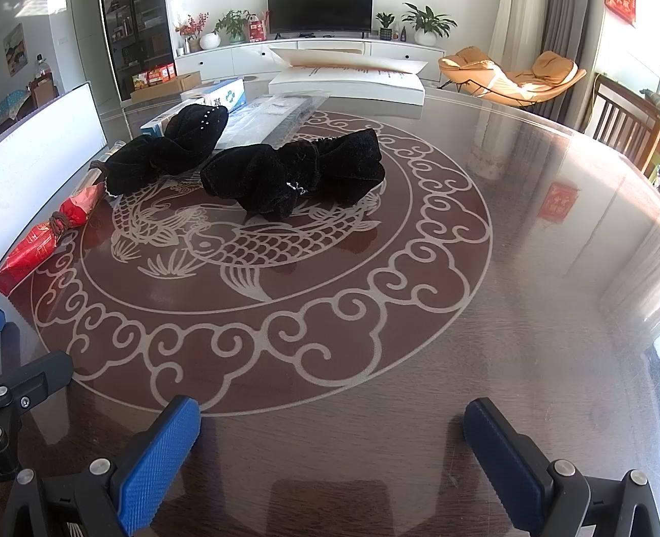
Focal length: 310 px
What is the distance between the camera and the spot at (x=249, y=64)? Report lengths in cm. approx. 230.5 cm
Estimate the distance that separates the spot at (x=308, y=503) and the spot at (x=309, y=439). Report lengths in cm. approx. 2.4 cm
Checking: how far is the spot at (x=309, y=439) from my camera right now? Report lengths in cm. approx. 10.1 cm
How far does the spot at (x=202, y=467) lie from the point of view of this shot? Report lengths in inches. approx. 3.6 in
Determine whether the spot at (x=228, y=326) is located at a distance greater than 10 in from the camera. no
